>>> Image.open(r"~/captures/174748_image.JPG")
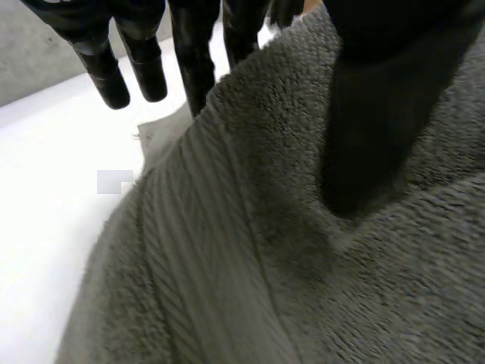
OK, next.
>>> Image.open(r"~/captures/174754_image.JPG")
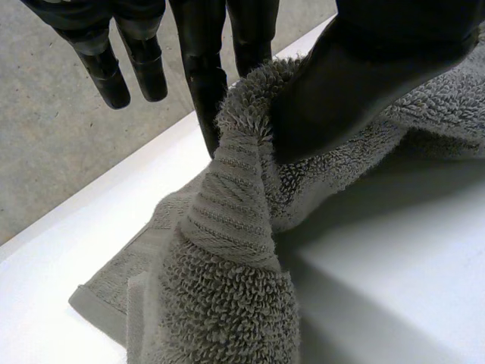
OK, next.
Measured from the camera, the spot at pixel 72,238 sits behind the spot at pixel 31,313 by 4.5 inches.
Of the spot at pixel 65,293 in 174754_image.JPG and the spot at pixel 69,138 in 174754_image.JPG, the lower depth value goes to the spot at pixel 65,293 in 174754_image.JPG.
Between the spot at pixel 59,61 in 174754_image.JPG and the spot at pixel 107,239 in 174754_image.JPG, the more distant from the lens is the spot at pixel 59,61 in 174754_image.JPG.
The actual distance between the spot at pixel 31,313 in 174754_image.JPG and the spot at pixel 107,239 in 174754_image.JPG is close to 4.1 inches.
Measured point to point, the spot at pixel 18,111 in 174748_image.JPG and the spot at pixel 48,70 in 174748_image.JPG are 5.4 inches apart.
